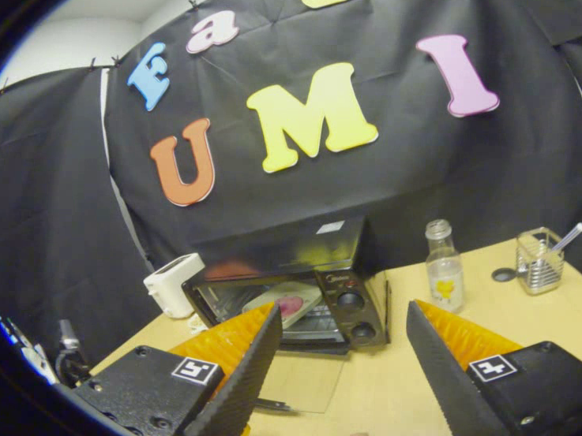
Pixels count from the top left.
Question: Please tell me the depth of the point at 429,181 as seen from the camera. I need it in mm. Tell me briefly.
Answer: The point at 429,181 sits 598 millimeters from the camera.

Question: As seen in the photo, which lies farther from the camera: the point at 351,100 or the point at 369,337? Answer in a sentence.
Answer: Out of the point at 351,100 and the point at 369,337, the one further from the camera is the point at 351,100.

Question: Estimate how far the point at 423,87 lies from the point at 370,388 in the physical scene. I need it in mm. Answer in a sentence.
Answer: Going straight from the point at 370,388 to the point at 423,87 covers 773 millimeters.

